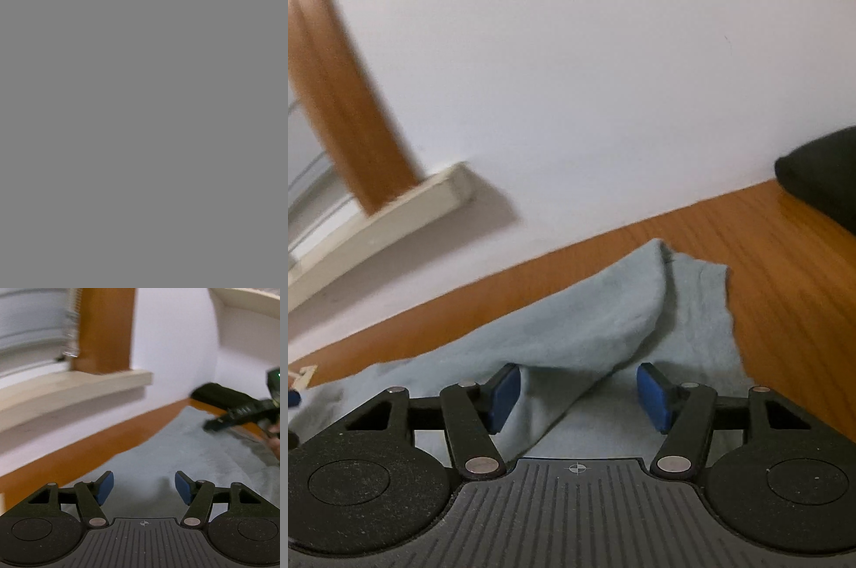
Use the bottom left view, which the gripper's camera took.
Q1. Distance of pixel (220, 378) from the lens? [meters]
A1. About 0.721 meters from the camera.

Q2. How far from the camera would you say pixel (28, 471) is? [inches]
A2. Roughly 8.2 inches from the viewpoint.

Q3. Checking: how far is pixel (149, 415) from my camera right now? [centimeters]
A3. Roughly 40.2 centimeters from the viewpoint.

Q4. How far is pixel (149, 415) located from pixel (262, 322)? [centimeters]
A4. Roughly 71.9 centimeters.

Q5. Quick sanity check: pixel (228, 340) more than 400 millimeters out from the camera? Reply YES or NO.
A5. YES

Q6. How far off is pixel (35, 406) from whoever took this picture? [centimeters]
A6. I'd say 16.8 centimeters.

